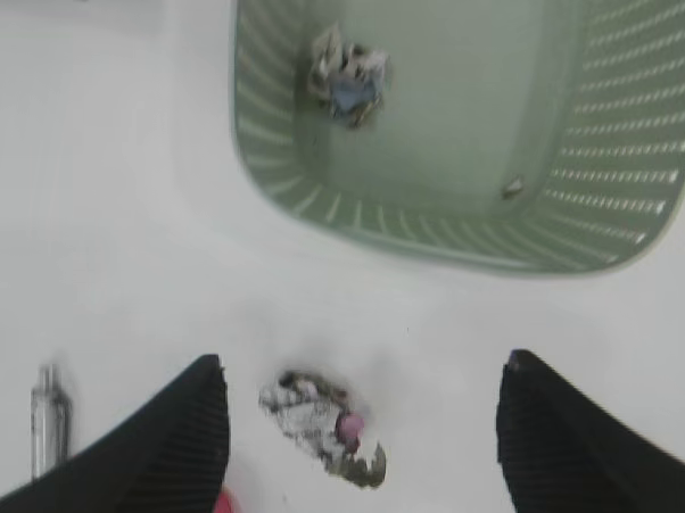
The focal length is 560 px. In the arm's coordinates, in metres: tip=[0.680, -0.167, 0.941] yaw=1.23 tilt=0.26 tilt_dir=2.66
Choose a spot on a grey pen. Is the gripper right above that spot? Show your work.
Grey pen: at (49, 400)
Where the gripper would land: (342, 251)
Gap right in the picture ~ -0.136 m
Gap up in the picture ~ -0.066 m
Picture right, in the arm's axes = (cos(yaw), sin(yaw)) = (cos(1.23), sin(1.23)) = (0.334, 0.942)
Picture up, in the arm's axes = (-sin(yaw), cos(yaw)) = (-0.942, 0.334)
Move = gap right * picture right + gap up * picture up = -0.136 * (0.334, 0.942) + (-0.066) * (-0.942, 0.334) = (0.017, -0.150) m
Goal = tip + move = (0.680, -0.167) + (0.017, -0.150) = (0.697, -0.317) m
Distance to move = sqrt(0.017**2 + (-0.150)**2) = 0.151 m
Lined up (within 0.02 m)? 0.151 >= 0.02, so no
